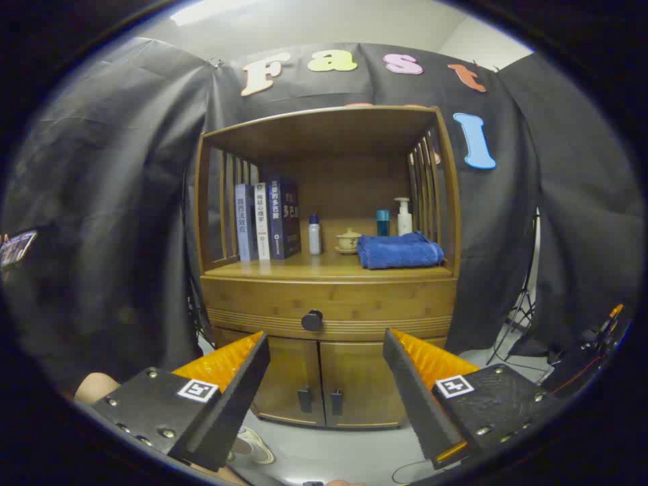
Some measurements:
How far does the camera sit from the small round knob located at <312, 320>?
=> approx. 0.390 m
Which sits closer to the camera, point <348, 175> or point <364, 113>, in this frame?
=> point <364, 113>
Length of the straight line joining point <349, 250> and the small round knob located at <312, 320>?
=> approx. 0.337 m
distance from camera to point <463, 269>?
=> approx. 0.817 m
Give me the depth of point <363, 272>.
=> approx. 0.452 m
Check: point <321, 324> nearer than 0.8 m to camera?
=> yep
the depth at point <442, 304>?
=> approx. 0.387 m
